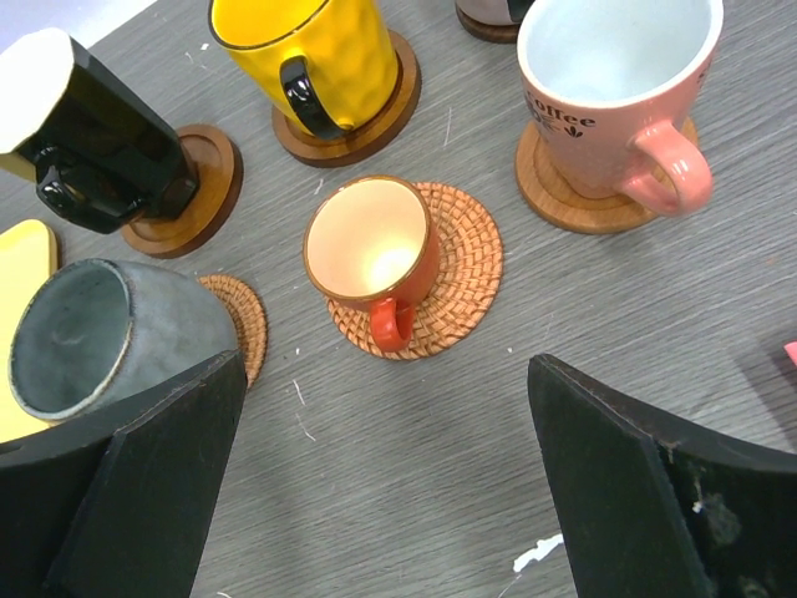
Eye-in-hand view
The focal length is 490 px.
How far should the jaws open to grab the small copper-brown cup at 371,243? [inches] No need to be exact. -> Around 3in across.
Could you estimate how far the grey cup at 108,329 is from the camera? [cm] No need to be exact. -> It's 27cm away.
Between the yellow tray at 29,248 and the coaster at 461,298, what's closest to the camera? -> Looks like the coaster.
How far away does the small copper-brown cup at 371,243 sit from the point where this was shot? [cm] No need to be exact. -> Estimated at 23cm.
